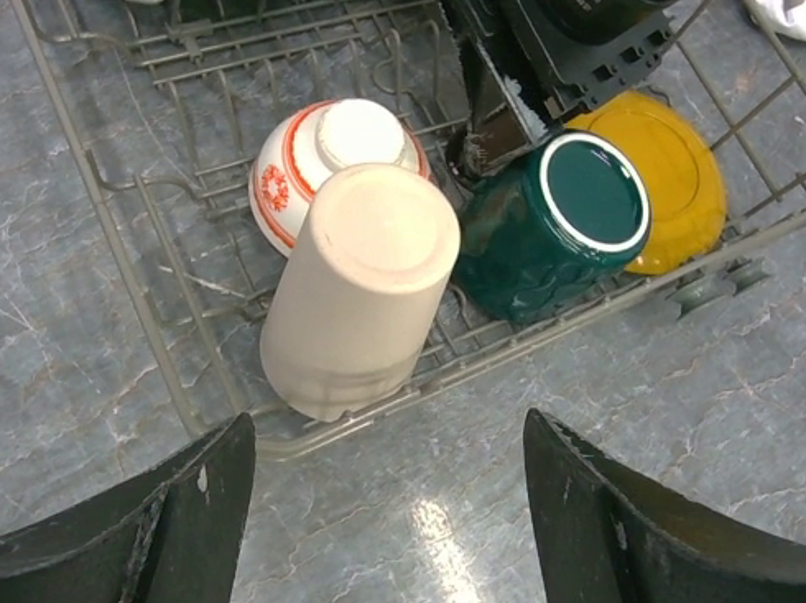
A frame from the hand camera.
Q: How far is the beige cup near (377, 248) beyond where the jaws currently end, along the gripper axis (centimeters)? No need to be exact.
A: About 10cm, forward only.
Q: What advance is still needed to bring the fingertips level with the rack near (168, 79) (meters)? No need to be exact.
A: 0.31m.
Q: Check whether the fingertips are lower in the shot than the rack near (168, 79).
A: Yes.
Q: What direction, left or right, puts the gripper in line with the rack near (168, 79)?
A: Confirmed: left.
